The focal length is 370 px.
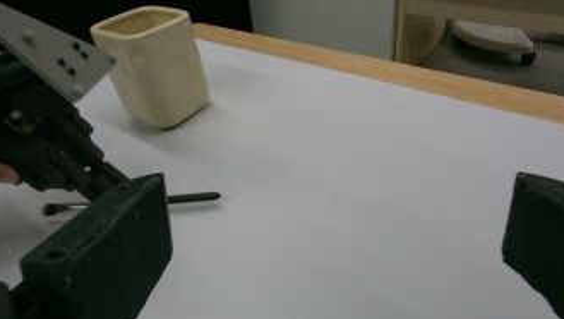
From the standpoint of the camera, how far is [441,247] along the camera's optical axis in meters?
0.254

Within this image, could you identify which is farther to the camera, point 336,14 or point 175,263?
point 336,14

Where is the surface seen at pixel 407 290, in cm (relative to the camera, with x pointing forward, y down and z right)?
(23.3, 8.4, 8.0)

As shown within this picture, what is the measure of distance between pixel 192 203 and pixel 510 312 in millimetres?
244

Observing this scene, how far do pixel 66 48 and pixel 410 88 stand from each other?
14.75 inches

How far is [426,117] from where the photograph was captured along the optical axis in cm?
37.7

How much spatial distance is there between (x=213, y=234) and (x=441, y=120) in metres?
0.249

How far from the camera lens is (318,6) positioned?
159.4 cm

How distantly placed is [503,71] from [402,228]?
165.3 cm

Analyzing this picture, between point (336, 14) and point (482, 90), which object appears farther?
point (336, 14)

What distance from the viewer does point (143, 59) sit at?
36.1 cm

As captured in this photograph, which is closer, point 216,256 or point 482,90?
point 216,256

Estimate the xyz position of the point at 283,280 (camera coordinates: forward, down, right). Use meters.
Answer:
(0.251, 0.082, 0.001)

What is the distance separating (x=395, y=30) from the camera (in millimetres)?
1466

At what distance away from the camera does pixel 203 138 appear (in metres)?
0.397

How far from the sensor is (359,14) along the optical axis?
1507 millimetres

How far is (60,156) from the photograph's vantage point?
0.903 feet

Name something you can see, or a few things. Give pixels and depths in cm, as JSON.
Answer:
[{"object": "cup", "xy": [155, 66], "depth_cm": 36.9}]
